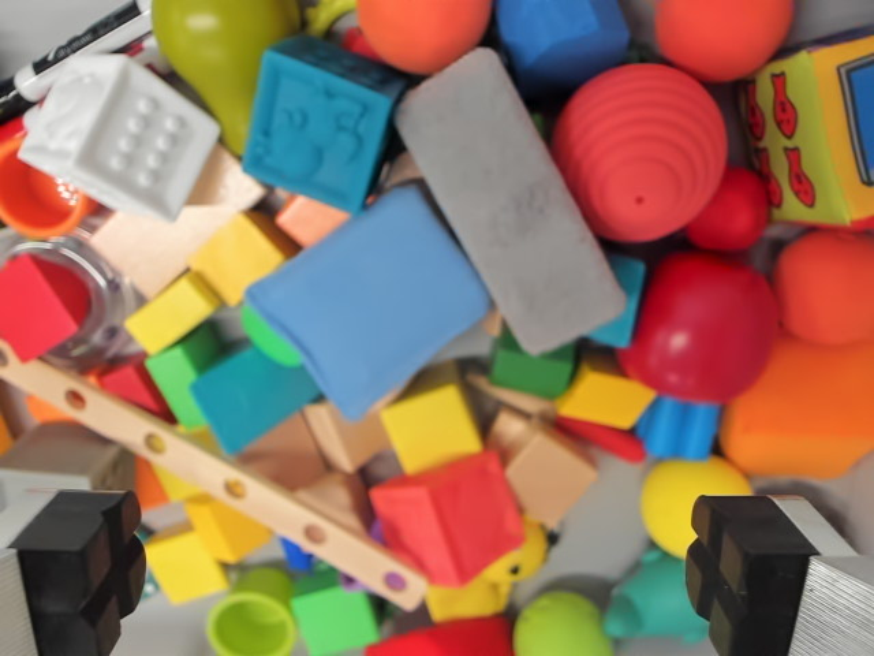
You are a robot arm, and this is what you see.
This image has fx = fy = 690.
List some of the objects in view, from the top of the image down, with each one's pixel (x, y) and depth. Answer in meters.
- white embossed cube: [109, 127]; 0.308 m
- gray rectangular block: [480, 152]; 0.300 m
- yellow wooden block: [247, 249]; 0.359 m
- yellow wooden block: [189, 301]; 0.357 m
- red wooden block: [44, 304]; 0.366 m
- red apple: [708, 324]; 0.335 m
- red wooden block: [131, 381]; 0.381 m
- yellow wooden block: [600, 392]; 0.378 m
- yellow wooden block: [432, 425]; 0.380 m
- yellow wooden block: [6, 438]; 0.422 m
- red wooden block: [623, 444]; 0.412 m
- yellow wooden block: [176, 488]; 0.416 m
- red wooden block: [455, 520]; 0.363 m
- yellow wooden block: [227, 533]; 0.408 m
- wooden strip with holes: [359, 556]; 0.372 m
- yellow wooden block: [178, 558]; 0.434 m
- yellow wooden block: [480, 597]; 0.430 m
- lime green cup: [256, 618]; 0.457 m

